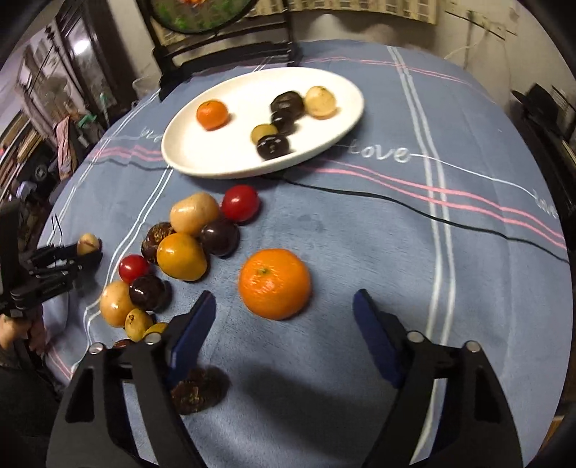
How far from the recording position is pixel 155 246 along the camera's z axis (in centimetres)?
17.3

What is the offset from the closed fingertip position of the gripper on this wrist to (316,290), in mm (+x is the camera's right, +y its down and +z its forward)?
(21, 2, 20)

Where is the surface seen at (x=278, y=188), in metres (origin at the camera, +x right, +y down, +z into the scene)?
(-0.007, -0.043, 0.201)

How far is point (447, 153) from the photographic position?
0.18 m

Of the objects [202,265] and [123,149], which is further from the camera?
[123,149]

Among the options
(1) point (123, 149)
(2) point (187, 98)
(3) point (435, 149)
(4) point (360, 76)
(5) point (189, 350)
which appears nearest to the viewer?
(5) point (189, 350)

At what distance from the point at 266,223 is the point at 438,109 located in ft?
0.94

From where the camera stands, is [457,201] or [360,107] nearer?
[457,201]

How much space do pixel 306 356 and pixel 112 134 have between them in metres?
0.60

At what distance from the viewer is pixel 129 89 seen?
991mm

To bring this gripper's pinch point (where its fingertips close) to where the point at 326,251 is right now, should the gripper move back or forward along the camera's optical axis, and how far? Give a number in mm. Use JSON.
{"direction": "forward", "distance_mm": 34}

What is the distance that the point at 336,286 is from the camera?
0.486 feet

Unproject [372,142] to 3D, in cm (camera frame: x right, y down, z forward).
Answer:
(9.3, -10.0, 21.1)

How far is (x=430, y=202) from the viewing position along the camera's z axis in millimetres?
162

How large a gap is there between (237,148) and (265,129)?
4.6 centimetres

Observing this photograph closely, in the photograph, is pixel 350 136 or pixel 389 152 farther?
pixel 350 136

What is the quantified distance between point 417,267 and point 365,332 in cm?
8.2

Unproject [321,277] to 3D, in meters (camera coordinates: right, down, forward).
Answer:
(0.026, 0.030, 0.154)

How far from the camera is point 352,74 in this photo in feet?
0.97

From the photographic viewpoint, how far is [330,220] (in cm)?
17.5

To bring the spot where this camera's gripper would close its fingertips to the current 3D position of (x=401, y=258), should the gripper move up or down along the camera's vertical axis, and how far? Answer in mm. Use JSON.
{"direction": "up", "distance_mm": 19}

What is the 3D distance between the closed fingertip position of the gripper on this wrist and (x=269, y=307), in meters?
0.01

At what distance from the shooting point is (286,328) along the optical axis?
14.0 centimetres

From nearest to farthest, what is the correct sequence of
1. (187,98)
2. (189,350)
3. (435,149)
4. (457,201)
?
(189,350) < (457,201) < (435,149) < (187,98)

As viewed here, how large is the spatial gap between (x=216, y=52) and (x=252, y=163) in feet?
1.38

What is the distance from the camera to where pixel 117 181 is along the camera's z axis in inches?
10.65

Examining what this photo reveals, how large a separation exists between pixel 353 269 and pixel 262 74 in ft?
1.10
